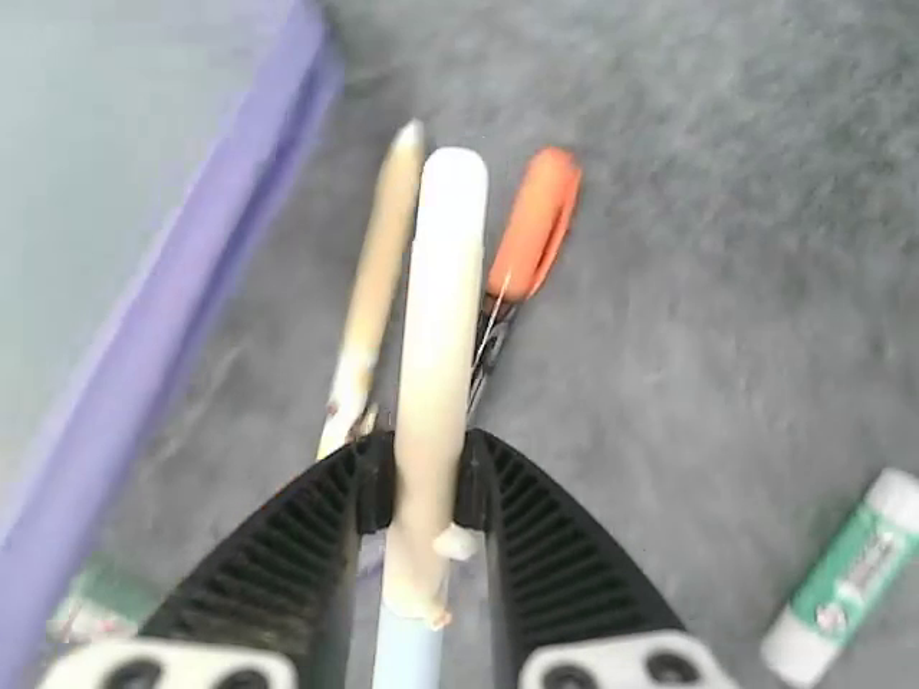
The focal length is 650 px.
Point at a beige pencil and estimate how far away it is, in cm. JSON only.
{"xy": [375, 272], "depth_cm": 18.4}
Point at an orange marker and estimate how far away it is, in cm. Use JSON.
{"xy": [534, 221], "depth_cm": 17.7}
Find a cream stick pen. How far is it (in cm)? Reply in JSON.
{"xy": [437, 286], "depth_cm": 12.3}
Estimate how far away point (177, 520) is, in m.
0.217
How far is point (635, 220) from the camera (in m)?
0.187
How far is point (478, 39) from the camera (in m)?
0.170
